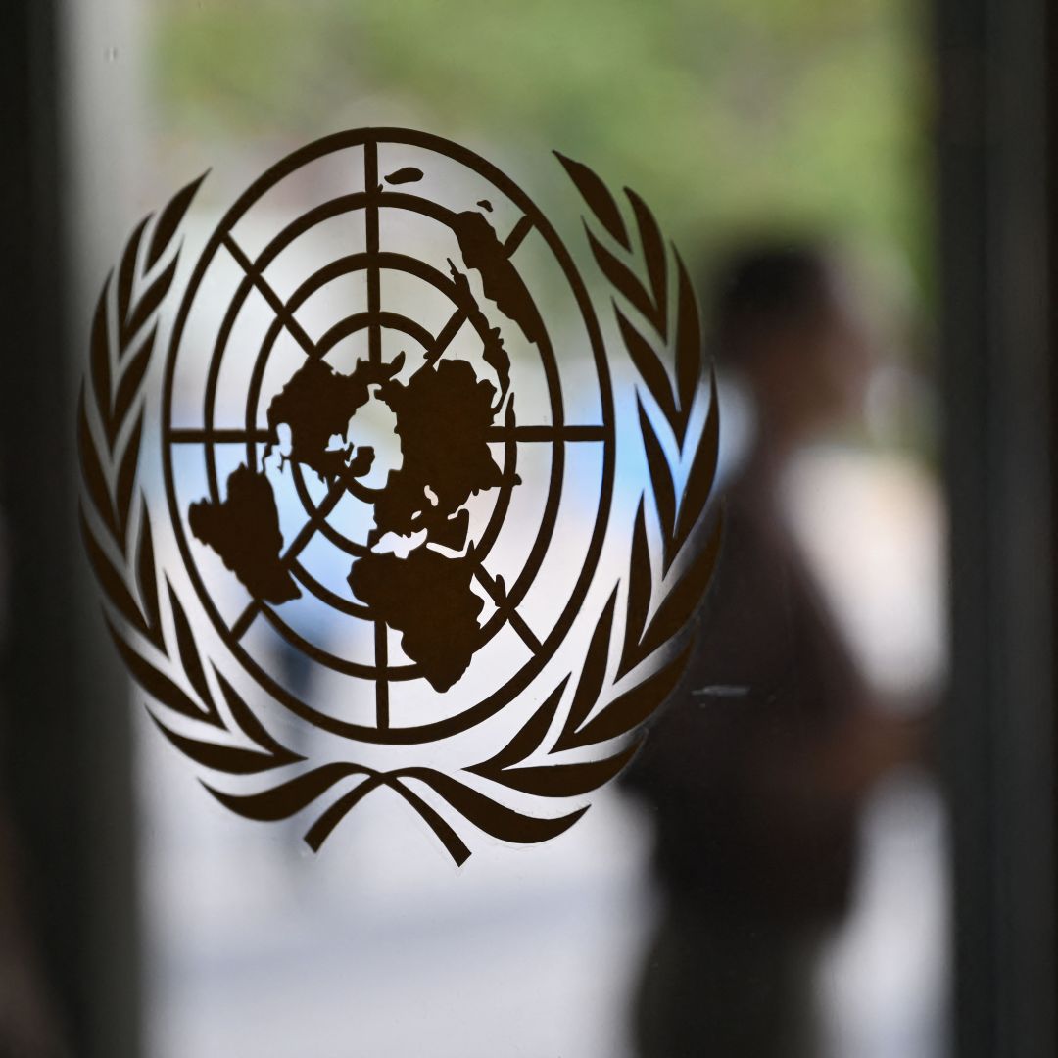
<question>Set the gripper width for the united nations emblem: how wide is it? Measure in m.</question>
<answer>0.217</answer>
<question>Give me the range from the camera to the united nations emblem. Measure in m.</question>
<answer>0.690</answer>
